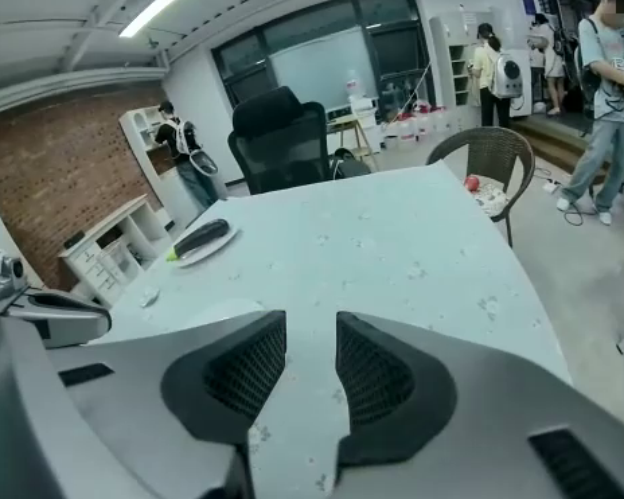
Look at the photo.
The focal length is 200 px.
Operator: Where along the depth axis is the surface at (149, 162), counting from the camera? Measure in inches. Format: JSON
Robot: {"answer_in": 96.1}
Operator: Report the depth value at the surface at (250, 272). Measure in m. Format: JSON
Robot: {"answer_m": 0.331}
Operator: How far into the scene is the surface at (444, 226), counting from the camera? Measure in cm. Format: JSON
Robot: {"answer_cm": 26.8}
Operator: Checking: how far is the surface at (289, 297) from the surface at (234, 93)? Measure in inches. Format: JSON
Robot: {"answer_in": 164.0}
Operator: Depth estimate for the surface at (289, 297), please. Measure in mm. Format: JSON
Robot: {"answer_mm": 268}
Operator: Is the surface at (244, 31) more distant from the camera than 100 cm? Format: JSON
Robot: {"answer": true}
